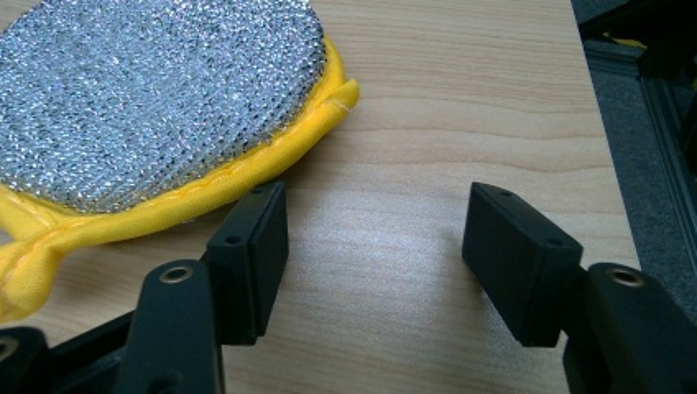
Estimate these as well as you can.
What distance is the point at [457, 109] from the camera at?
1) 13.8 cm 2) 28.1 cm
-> 1)
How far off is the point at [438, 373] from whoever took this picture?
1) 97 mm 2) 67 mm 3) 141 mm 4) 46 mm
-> 1)
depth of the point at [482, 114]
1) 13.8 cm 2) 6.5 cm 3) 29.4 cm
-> 1)
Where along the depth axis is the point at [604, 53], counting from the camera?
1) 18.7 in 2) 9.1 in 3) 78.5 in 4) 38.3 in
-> 4)
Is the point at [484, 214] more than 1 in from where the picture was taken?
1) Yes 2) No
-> 1)
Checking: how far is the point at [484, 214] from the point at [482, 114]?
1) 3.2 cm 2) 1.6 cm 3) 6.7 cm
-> 3)
